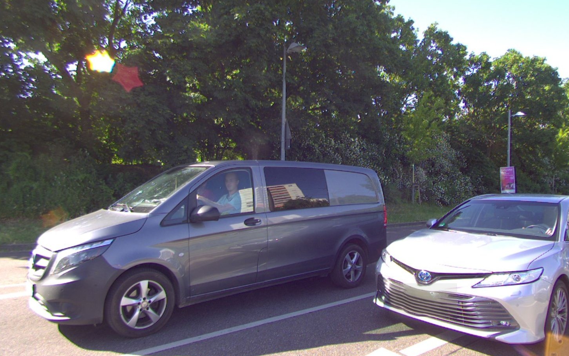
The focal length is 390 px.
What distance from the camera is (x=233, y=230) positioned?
15.2ft

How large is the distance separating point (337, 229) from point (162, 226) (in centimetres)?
258

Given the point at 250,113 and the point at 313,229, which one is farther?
the point at 250,113

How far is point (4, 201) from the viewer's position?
37.5ft

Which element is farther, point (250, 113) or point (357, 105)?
point (250, 113)

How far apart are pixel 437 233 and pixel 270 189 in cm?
212

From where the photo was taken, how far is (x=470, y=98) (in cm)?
2802

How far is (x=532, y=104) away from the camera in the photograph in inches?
1082

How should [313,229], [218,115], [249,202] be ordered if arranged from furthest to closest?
[218,115] > [313,229] > [249,202]

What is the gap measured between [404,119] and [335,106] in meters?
12.2

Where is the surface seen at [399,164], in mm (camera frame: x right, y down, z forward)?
(7350, -833, 24912)

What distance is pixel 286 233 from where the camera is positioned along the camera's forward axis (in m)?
5.04

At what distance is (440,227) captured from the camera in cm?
504

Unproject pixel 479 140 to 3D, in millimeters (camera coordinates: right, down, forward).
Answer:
(16188, -2960, 32144)

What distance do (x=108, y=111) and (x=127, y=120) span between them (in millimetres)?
674

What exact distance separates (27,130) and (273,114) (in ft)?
29.5

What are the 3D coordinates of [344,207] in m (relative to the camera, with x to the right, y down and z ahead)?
(0.91, 0.42, 5.85)

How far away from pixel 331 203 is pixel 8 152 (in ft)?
40.3

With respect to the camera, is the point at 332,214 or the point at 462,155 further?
the point at 462,155

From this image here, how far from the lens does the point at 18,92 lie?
1377 centimetres

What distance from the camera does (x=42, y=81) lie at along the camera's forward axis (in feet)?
37.3

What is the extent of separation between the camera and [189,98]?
42.8 ft

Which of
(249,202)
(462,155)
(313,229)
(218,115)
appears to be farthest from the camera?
(462,155)
